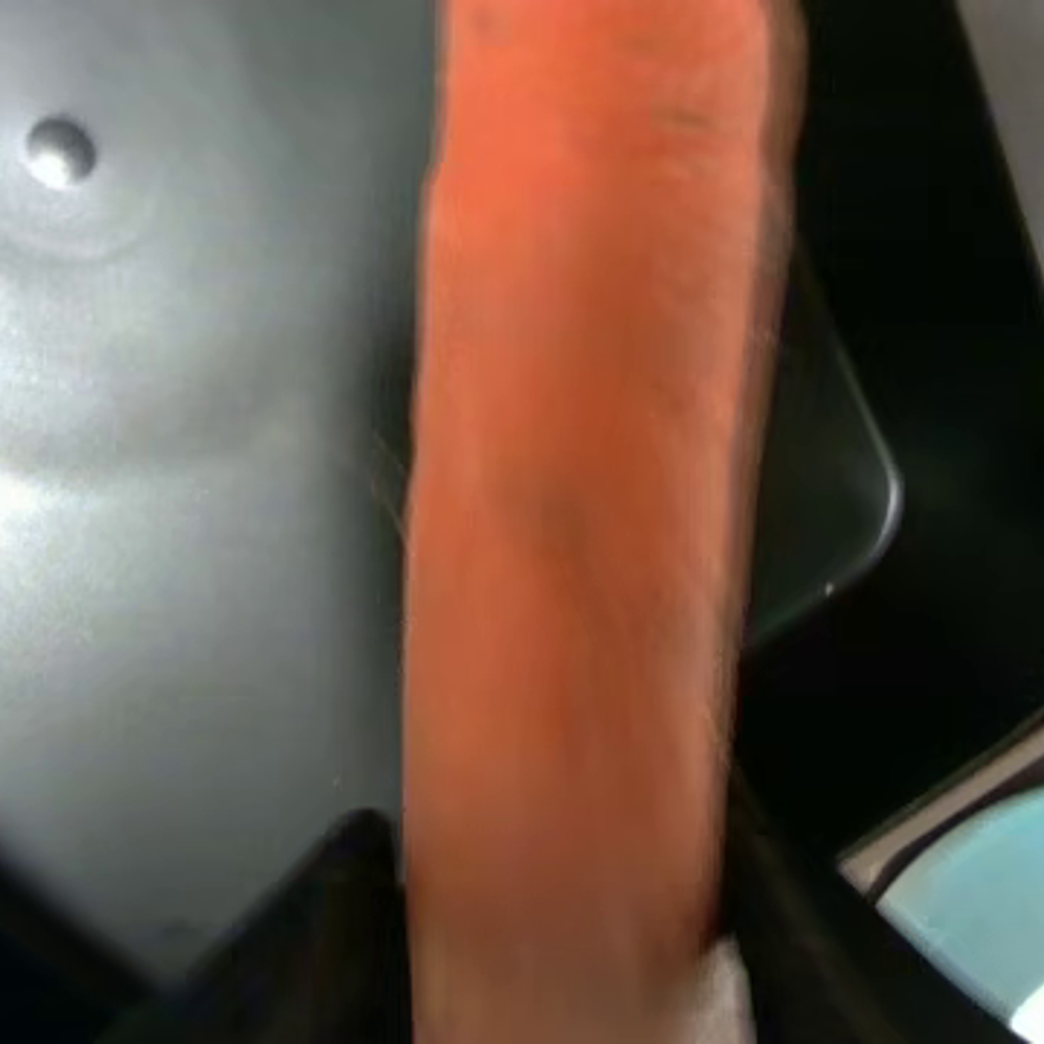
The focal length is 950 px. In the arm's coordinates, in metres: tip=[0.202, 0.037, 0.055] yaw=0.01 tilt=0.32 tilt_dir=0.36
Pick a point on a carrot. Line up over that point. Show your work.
Carrot: at (604, 247)
Where the gripper would land: (554, 855)
Error right in the picture ≈ 0.002 m
Error up in the picture ≈ 0.060 m
Picture right, in the arm's axes = (cos(yaw), sin(yaw)) = (cos(0.01), sin(0.01)) = (1.000, 0.010)
Picture up, in the arm's axes = (-sin(yaw), cos(yaw)) = (-0.010, 1.000)
Move = error right · picture right + error up · picture up = 0.002 · (1.000, 0.010) + 0.060 · (-0.010, 1.000) = (0.001, 0.060) m
New position = tip + move = (0.202, 0.037) + (0.001, 0.060) = (0.203, 0.097) m
Distance to move = √(0.001² + 0.060²) = 0.060 m
Lined up before the move (within 0.02 m)? 0.060 ≥ 0.02, so no
